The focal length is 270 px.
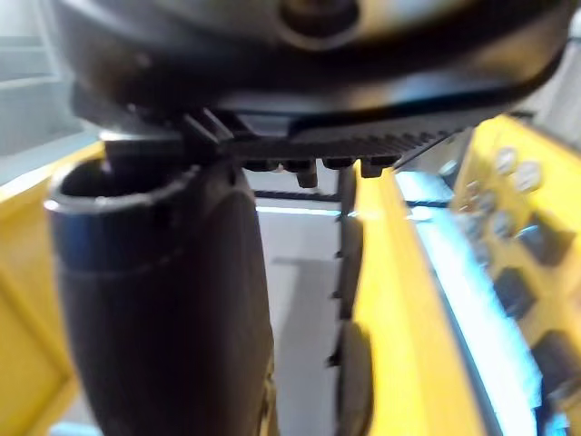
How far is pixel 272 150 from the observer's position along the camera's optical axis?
2.68 inches

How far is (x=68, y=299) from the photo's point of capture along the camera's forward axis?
0.05m

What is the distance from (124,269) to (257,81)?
41mm

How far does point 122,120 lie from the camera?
5.5 cm

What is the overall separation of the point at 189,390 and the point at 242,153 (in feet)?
0.19

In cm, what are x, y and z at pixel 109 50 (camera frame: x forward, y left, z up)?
(4.6, 3.2, 3.0)

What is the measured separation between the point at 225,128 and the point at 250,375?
0.07 meters

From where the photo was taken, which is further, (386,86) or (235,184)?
(235,184)

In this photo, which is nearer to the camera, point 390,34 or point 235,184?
point 390,34

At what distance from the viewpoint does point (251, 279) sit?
77mm

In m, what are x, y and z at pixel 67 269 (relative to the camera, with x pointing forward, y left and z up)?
(0.049, 0.042, -0.008)

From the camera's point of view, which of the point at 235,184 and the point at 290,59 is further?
the point at 235,184

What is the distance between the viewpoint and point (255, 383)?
0.09 metres

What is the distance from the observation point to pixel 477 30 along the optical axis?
0.04 m

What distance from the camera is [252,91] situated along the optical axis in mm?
51

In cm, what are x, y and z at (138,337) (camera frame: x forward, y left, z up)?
(5.4, 3.1, -2.2)

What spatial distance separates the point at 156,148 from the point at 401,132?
51 millimetres

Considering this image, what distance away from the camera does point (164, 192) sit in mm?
51

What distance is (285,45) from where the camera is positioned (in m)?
0.05

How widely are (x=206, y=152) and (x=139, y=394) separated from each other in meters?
0.05

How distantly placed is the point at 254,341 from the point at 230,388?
0.043 ft
